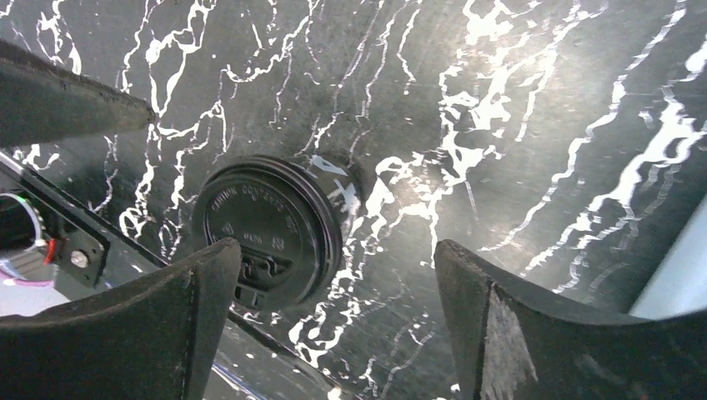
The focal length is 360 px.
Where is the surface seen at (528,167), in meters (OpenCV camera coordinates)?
(0.116, -0.024, 0.240)

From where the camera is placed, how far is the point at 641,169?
22.1 centimetres

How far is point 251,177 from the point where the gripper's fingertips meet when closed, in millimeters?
61

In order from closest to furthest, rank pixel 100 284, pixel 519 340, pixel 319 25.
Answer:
1. pixel 519 340
2. pixel 319 25
3. pixel 100 284

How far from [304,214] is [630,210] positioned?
208 millimetres

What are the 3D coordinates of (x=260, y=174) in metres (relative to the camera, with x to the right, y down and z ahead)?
(-0.047, -0.015, 0.181)

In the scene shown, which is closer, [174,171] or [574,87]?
[574,87]

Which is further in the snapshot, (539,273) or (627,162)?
(539,273)

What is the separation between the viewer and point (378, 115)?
25.8cm

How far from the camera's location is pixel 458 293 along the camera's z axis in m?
0.121

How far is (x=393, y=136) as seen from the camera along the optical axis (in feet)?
0.850

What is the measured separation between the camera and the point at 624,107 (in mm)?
214

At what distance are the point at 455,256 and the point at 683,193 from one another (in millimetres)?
193

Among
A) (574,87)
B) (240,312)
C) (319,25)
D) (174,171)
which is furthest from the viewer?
(240,312)

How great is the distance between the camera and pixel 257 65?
0.896ft

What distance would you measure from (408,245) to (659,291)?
161 mm

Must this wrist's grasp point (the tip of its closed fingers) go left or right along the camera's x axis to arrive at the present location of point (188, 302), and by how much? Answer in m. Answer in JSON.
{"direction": "left", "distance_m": 0.041}

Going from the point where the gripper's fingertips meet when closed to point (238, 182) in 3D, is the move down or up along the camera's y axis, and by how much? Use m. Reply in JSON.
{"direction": "up", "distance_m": 0.028}

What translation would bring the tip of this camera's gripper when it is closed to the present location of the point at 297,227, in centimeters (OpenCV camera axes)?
(-2.0, -0.6, 3.1)

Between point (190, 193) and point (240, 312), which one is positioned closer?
point (190, 193)

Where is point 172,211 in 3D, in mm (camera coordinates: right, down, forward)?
(-172, 7, 340)

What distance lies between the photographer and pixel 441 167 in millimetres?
256

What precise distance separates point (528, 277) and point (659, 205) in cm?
9.1

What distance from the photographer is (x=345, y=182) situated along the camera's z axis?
24.5cm

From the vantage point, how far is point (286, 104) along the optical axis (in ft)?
0.905

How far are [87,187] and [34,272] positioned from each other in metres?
0.166

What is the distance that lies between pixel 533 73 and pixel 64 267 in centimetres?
50.0
